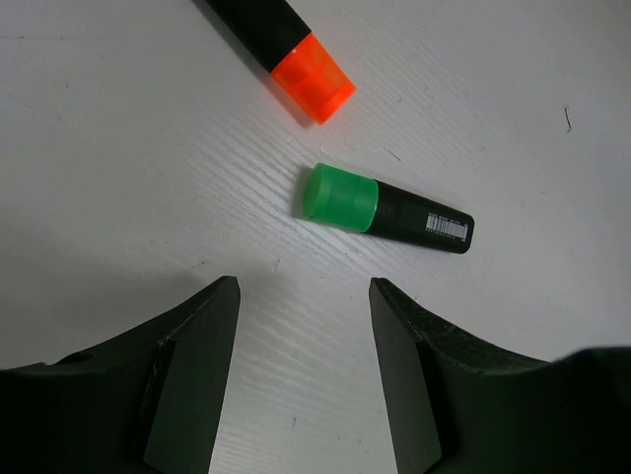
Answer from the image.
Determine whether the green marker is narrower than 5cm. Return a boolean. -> true
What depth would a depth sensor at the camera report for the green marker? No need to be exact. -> 18cm
